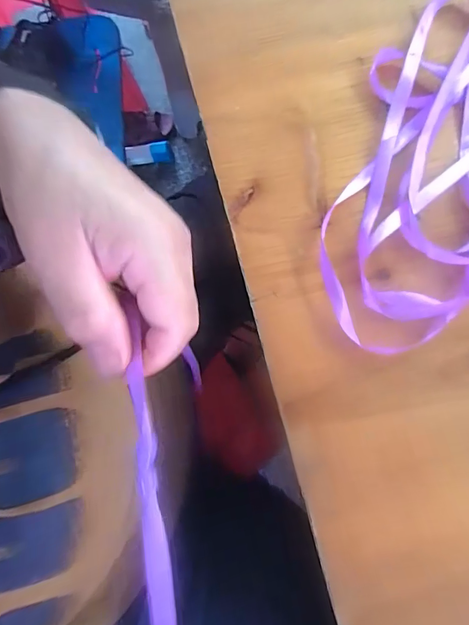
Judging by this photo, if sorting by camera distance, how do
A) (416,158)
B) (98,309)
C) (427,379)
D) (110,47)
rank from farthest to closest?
(110,47)
(416,158)
(427,379)
(98,309)

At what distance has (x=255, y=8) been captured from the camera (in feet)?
0.946

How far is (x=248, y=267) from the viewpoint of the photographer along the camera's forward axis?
244 millimetres

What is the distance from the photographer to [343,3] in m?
0.274

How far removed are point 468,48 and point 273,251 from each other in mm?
201

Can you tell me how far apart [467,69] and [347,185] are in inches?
4.80

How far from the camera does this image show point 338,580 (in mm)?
205

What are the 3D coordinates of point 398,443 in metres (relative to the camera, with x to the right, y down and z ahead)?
(0.100, 0.077, 0.212)

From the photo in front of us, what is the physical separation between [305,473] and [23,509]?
0.156m

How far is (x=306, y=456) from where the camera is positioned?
0.220 meters

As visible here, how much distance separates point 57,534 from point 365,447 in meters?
0.188

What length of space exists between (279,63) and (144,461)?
284 mm

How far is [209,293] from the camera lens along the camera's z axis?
1.599 feet

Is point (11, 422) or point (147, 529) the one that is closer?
point (147, 529)

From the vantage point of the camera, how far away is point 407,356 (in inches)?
8.71

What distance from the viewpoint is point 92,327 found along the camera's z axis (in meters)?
0.158

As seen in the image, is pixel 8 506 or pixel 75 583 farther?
pixel 75 583

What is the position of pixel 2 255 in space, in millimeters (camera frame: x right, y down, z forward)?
(-116, -31, 204)

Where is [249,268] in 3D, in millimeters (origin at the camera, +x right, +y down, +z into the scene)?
(13, -30, 244)

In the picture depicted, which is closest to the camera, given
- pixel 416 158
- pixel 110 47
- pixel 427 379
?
pixel 427 379

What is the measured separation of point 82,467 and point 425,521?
0.207 meters

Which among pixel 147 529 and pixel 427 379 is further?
pixel 427 379

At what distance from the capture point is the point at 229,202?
0.254 m
